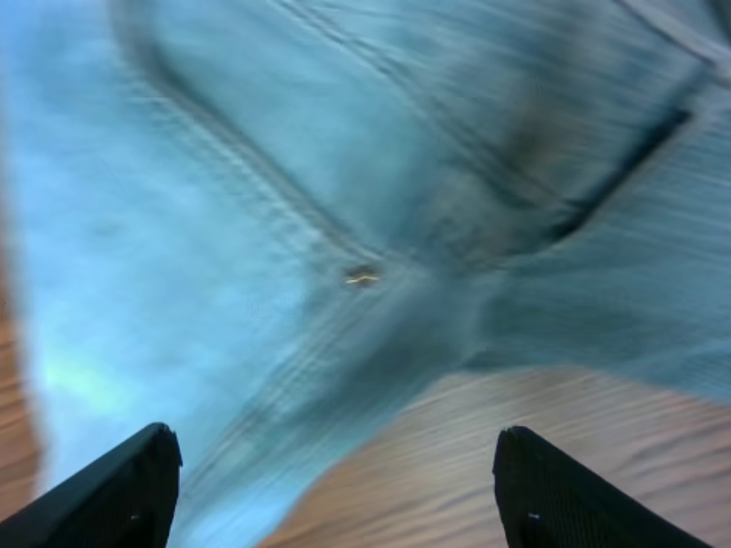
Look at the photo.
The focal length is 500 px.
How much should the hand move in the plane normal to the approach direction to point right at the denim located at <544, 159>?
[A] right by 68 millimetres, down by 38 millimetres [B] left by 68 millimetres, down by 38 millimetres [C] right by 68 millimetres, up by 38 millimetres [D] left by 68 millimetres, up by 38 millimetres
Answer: [C]
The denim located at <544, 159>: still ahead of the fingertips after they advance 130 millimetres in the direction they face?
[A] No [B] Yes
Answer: [A]
